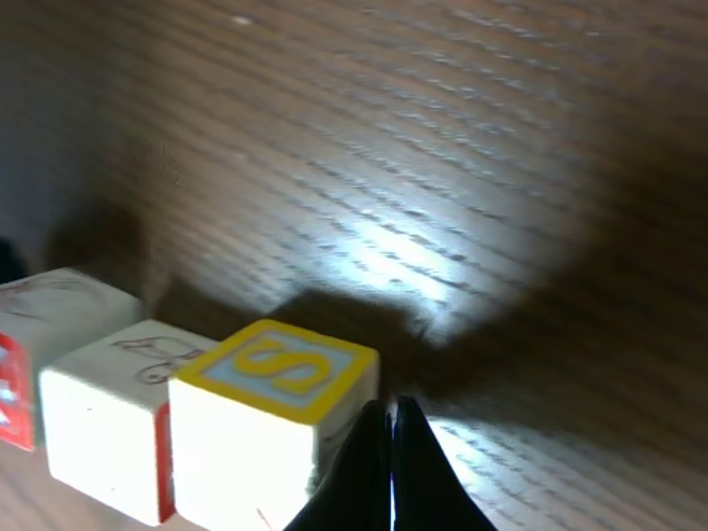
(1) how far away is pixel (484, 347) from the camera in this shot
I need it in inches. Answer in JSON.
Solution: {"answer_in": 3.6}
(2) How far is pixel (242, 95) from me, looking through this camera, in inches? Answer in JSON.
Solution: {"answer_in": 3.9}
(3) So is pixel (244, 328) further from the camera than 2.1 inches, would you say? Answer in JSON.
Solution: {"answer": true}
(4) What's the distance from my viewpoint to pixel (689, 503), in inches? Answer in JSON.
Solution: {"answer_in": 3.2}
